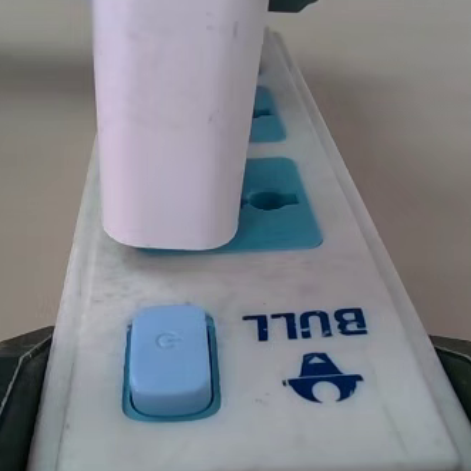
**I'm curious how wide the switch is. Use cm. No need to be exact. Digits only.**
1

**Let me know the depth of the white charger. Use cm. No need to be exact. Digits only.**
8

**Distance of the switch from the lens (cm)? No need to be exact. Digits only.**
7

